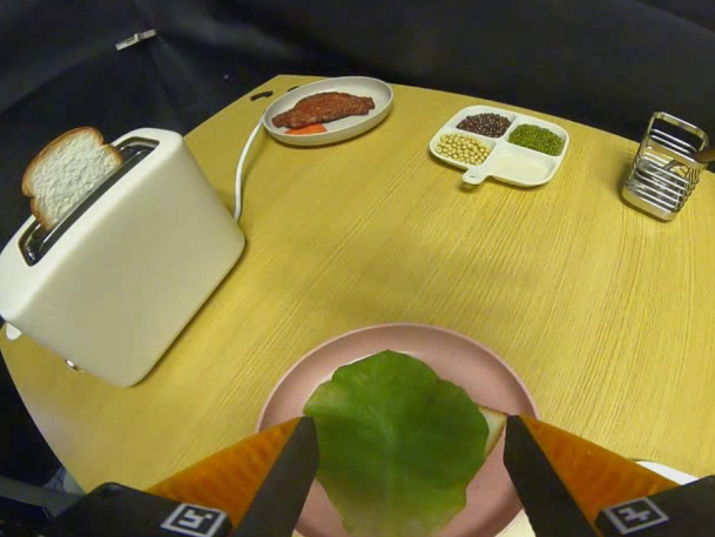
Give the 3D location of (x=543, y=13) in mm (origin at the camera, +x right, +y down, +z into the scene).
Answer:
(238, -417, 377)

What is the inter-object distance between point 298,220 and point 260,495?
0.351 m

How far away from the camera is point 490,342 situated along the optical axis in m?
0.287

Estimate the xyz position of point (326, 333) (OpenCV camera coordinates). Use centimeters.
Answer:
(-2.7, 6.2, 32.2)

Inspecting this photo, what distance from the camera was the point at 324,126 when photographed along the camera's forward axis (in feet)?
1.688

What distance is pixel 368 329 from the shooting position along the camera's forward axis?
0.286 meters

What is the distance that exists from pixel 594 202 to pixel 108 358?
0.512 m

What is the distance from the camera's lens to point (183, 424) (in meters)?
0.290

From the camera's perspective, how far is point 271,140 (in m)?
0.531

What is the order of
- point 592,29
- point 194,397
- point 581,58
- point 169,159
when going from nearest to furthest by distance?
point 169,159
point 194,397
point 592,29
point 581,58

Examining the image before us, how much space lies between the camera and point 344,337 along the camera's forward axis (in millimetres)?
286

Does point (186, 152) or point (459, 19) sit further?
point (459, 19)

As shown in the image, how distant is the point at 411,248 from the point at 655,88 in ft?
1.502

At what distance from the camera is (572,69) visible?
16.88 inches

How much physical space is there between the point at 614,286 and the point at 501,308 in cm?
11.4

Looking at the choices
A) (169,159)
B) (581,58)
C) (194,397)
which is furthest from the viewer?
(581,58)

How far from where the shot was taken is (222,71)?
0.806 metres

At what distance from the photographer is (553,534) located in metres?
0.073

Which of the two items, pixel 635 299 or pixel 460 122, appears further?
pixel 460 122

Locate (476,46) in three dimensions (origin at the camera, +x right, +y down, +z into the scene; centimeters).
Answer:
(16.7, -39.9, 48.4)

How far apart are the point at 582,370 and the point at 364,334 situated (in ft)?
0.579

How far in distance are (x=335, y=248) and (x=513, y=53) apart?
0.437m

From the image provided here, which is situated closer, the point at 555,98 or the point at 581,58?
the point at 581,58
